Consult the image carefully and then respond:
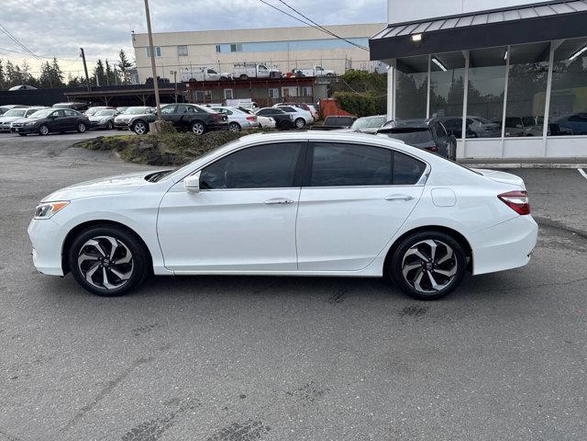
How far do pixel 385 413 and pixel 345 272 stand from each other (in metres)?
1.68

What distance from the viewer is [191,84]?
46.0m

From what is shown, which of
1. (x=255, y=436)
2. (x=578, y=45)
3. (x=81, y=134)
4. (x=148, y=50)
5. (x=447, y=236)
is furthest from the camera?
(x=148, y=50)

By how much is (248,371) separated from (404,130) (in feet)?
24.8

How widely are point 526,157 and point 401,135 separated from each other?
661cm

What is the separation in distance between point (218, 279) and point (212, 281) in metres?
0.08

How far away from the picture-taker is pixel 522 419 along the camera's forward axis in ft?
8.82

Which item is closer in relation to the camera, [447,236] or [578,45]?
[447,236]

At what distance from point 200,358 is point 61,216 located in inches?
81.1

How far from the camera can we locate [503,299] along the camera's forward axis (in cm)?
435

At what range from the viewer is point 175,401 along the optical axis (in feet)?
9.52

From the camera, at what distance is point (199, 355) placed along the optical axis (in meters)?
3.43

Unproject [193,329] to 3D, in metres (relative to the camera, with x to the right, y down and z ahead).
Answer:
(-0.85, 0.92, 3.82)

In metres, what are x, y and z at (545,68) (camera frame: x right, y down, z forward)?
(7.57, -4.56, 13.62)

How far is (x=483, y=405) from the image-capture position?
2818 millimetres

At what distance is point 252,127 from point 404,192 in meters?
21.6

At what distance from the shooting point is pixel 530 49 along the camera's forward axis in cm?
1313

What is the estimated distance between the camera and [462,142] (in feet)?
47.2

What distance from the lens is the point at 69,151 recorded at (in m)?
18.6

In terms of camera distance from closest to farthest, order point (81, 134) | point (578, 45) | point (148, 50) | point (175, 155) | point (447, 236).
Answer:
point (447, 236)
point (578, 45)
point (175, 155)
point (81, 134)
point (148, 50)

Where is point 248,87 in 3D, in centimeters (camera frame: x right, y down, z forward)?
(-472, -1377, 4706)

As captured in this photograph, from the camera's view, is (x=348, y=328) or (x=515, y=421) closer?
(x=515, y=421)

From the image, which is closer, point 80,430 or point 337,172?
point 80,430
